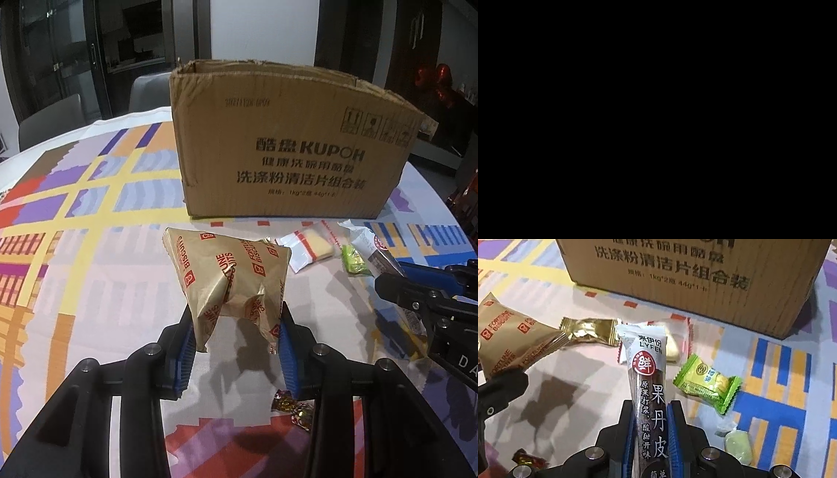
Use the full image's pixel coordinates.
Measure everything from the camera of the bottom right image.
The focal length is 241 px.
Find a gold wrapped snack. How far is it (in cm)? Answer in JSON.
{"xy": [588, 331], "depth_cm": 21.0}
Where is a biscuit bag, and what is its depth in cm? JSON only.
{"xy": [499, 343], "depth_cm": 12.1}
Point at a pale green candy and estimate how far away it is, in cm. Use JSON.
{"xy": [737, 444], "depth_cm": 14.3}
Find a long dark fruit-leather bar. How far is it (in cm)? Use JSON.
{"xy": [649, 406], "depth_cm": 10.2}
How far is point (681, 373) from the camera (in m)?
0.180
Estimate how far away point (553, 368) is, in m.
0.202
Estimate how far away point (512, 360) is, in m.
0.127
